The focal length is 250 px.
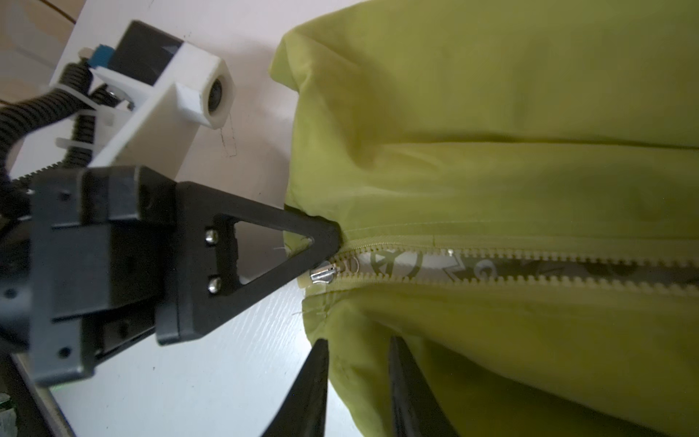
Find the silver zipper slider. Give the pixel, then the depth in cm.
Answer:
(323,274), 13.4 cm

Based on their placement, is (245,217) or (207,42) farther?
(207,42)

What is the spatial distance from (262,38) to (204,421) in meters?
0.274

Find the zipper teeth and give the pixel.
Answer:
[492, 252]

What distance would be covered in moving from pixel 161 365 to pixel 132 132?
16.5 cm

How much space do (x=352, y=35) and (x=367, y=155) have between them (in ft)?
0.241

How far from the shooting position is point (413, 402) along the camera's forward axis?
0.200 feet

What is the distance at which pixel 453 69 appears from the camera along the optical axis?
0.431ft

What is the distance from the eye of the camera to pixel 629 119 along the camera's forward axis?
0.357ft

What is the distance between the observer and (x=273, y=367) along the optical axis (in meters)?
0.156

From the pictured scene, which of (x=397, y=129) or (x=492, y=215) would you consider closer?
(x=492, y=215)

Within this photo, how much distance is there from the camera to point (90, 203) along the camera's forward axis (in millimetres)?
89

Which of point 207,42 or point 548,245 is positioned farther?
point 207,42

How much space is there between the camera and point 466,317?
101 mm

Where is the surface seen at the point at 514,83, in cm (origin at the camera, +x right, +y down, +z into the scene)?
(7.8, -6.1, 12.3)

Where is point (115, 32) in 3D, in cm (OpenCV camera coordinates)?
(-28.1, -19.5, 28.2)

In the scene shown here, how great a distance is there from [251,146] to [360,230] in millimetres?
119

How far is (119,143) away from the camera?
0.117m

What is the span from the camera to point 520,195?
4.21 inches
